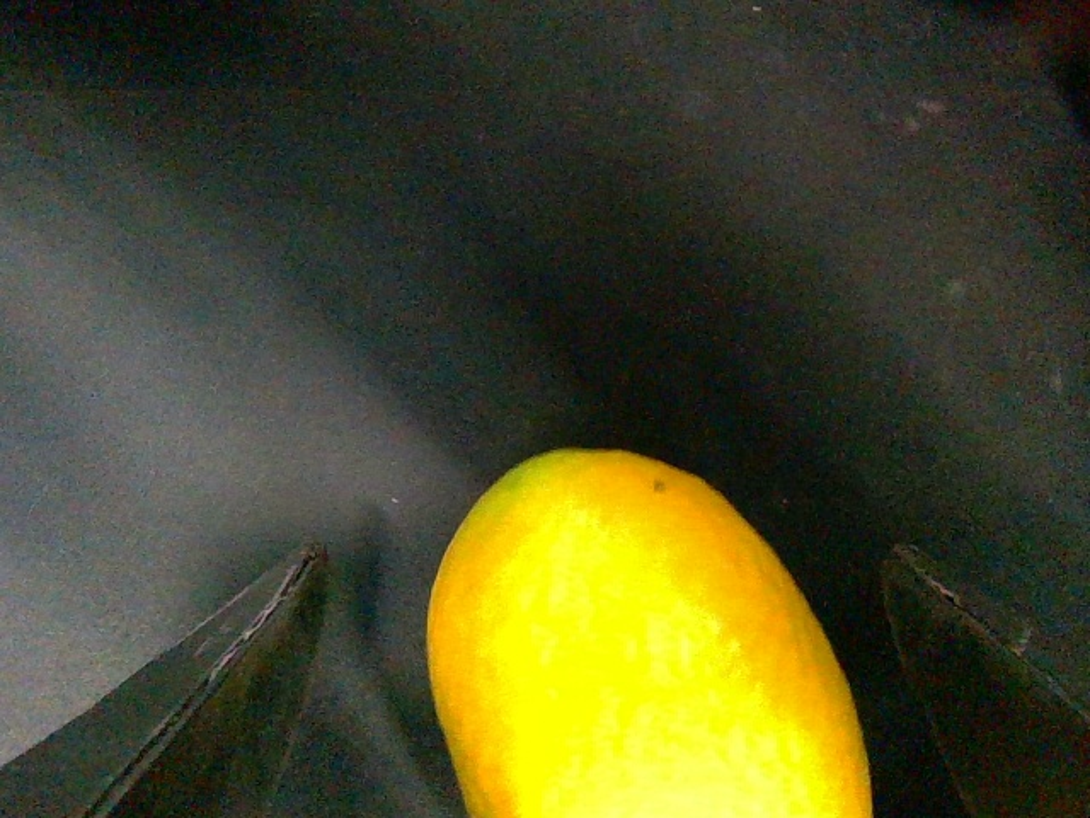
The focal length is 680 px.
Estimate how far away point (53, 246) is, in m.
0.12
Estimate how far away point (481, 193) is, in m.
0.14
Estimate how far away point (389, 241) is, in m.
0.13
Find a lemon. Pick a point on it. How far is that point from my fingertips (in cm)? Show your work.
Where the fingertips would meet: at (598, 570), depth ~ 10.0 cm
Lemon: at (634, 663), depth ~ 7.4 cm
Forward = object depth - fingertip depth = 7.4 - 10.0 = -2.6 cm
Right of the fingertips ~ 0.2 cm
Down from the fingertips ~ 0.4 cm
Total distance = sqrt(forward**2 + right**2 + down**2) = sqrt((-2.6)**2 + 0.2**2 + 0.4**2) = 2.6 cm
